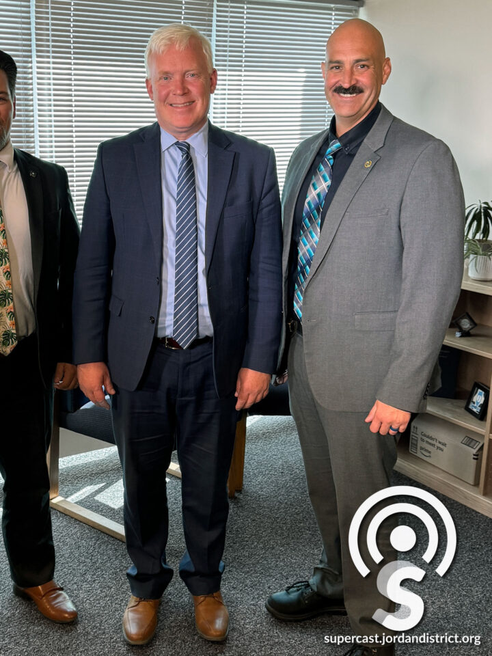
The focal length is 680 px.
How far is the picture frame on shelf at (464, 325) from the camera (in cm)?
316.8
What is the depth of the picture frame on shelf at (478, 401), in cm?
310.0
